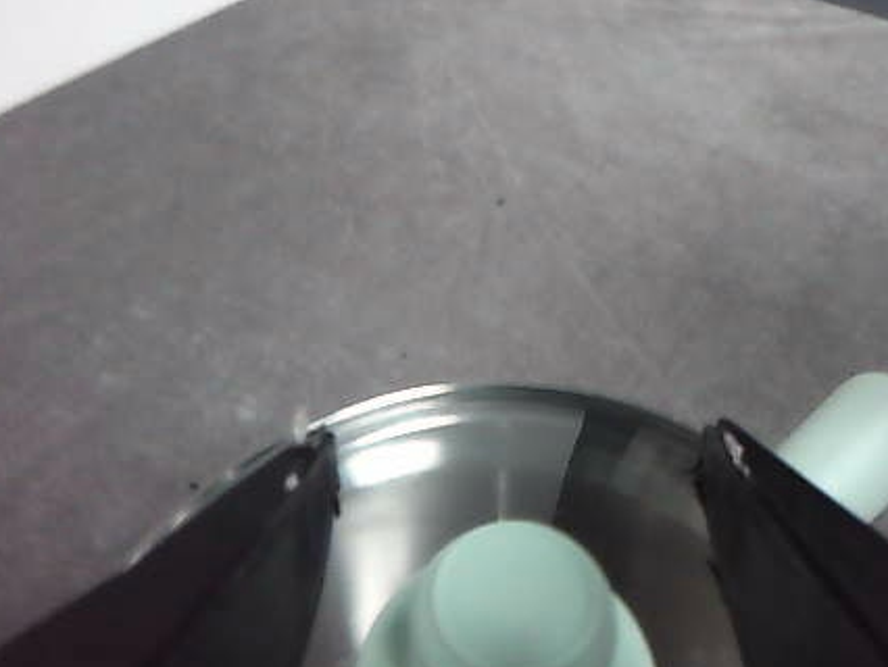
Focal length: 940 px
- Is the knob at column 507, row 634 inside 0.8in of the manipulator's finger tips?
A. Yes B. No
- B
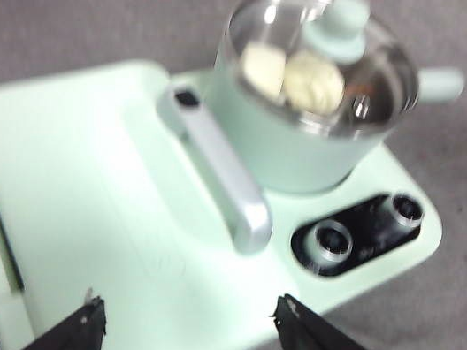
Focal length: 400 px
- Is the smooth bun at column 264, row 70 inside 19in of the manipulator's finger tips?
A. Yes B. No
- A
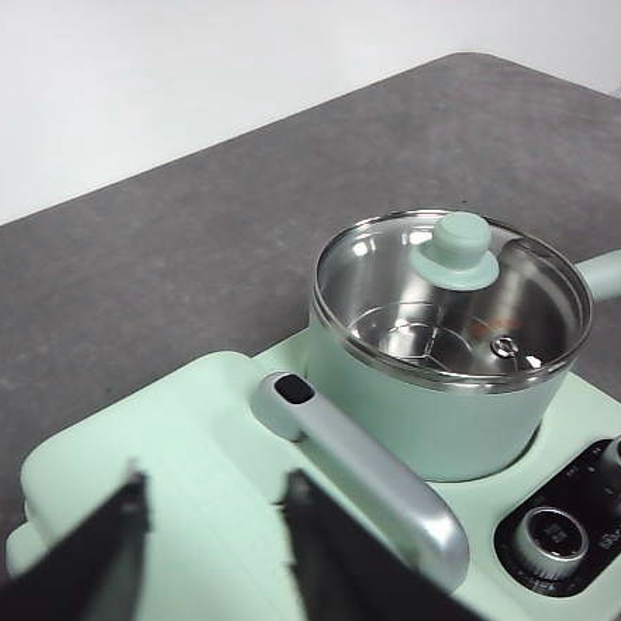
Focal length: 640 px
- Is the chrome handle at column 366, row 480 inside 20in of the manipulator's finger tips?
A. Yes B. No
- A
